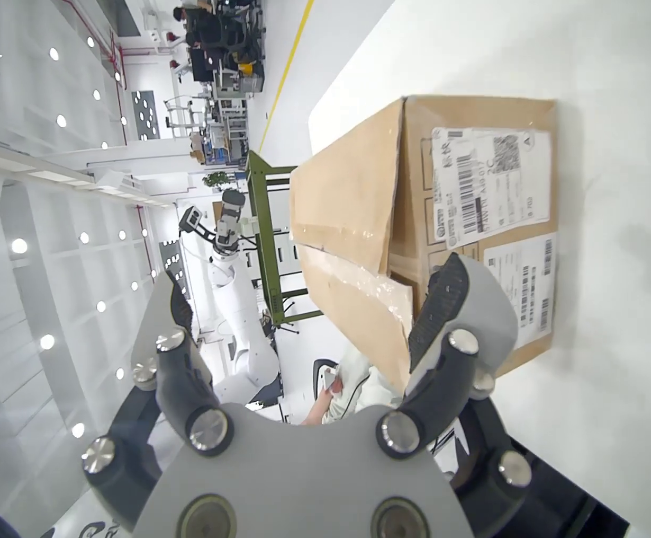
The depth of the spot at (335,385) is 0.98 m.
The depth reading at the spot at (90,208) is 4.76 m.
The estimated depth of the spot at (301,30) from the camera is 2.04 m.
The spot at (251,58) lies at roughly 3.31 m from the camera.
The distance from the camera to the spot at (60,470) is 3.16 m.
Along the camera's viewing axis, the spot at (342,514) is 0.05 m out.
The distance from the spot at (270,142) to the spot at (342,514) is 4.30 m.
